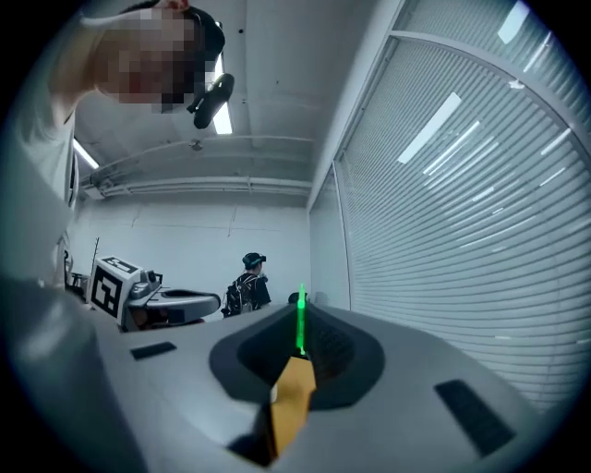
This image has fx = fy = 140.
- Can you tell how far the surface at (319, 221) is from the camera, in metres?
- 1.691 metres
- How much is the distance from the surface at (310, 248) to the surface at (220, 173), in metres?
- 2.406 metres
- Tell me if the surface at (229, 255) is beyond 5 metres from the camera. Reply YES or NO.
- NO
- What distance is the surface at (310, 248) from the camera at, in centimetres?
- 208.6 centimetres
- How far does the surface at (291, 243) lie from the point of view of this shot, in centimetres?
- 227.4 centimetres
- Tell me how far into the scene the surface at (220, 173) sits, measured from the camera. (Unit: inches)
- 100.8 inches
